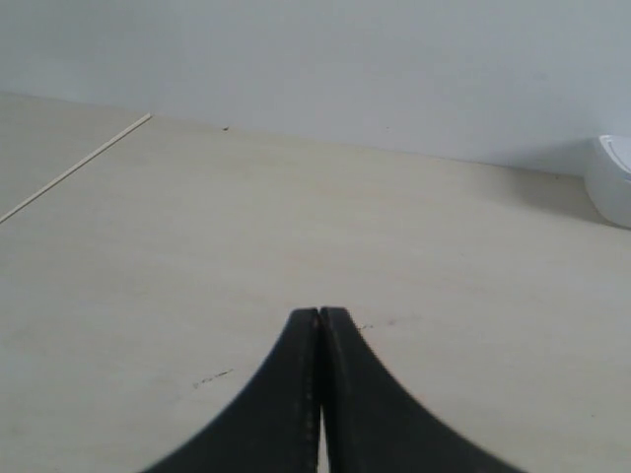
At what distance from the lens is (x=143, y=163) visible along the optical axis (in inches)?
23.28

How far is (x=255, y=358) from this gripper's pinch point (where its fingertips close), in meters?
0.243

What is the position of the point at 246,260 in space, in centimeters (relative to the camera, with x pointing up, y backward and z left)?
(-4.2, -44.3, 6.1)

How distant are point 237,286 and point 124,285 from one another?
92 millimetres

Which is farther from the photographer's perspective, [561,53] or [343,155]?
[343,155]

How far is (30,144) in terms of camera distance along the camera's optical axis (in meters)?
0.614

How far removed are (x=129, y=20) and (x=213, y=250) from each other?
37.8 centimetres

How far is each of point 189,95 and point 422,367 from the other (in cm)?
50.8

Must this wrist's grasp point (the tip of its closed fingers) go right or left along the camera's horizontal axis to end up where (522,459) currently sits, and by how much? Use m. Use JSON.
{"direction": "right", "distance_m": 0.124}

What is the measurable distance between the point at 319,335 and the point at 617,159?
559 millimetres

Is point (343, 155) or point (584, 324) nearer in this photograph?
point (584, 324)

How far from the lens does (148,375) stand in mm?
329

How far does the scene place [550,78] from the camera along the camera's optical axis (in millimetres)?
569

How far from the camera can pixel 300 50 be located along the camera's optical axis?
61.5 centimetres

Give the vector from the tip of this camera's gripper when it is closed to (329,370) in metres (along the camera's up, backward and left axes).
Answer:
(0.003, 0.029, -0.001)

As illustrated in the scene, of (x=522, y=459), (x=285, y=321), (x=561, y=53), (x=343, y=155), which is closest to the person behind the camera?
(x=522, y=459)

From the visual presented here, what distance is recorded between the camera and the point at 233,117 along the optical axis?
696 millimetres

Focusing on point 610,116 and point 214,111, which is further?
point 214,111

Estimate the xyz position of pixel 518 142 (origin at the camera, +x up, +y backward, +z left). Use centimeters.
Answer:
(9.2, -62.3, -26.1)

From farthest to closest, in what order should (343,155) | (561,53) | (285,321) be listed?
(343,155) > (561,53) > (285,321)

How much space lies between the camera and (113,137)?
648mm

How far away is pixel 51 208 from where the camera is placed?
1.623ft

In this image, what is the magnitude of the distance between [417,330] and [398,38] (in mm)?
360

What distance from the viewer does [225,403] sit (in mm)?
315

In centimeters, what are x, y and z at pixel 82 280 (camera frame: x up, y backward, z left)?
(-5.5, -40.6, 19.2)

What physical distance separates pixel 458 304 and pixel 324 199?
197 millimetres

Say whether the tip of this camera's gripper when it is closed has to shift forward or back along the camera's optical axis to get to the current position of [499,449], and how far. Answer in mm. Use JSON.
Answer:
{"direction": "forward", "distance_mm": 181}
